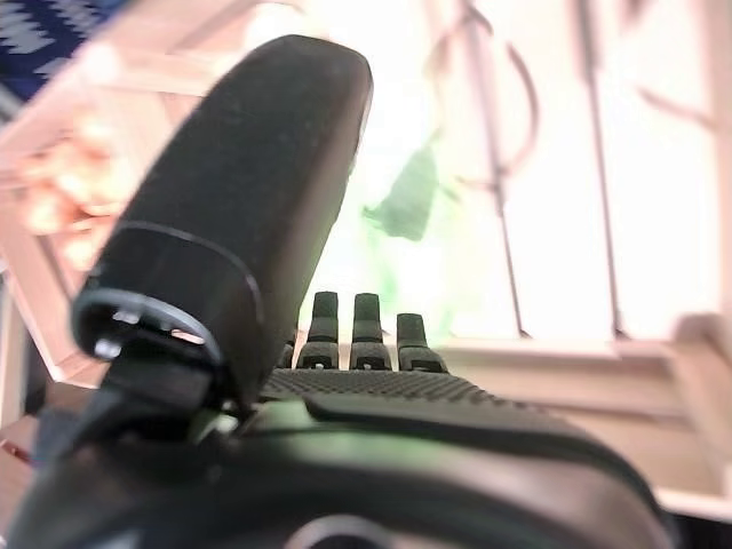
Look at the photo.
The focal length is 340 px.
### Does the point at x=291, y=25 lie farther from the camera than the point at x=66, y=353?
No.

### Tell me the distance between the camera and the point at x=445, y=297. Roughly is fine. Write numbers in words.
Thirty-seven centimetres.

### Compared with the point at x=192, y=96, is the point at x=466, y=196 farther from the camera?
No.

### In this picture, how far from the camera is the point at x=355, y=33? Roughly is fine. Write numbers in words.
Thirty-two centimetres.

### Where along the depth axis is the point at x=462, y=215, counting from the camera? Roughly is fine. Write numbers in words.
Thirty-three centimetres.

### The point at x=66, y=353 from the point at x=355, y=33, distance? Roughly is fine. Write numbers in words.
Sixty-nine centimetres.

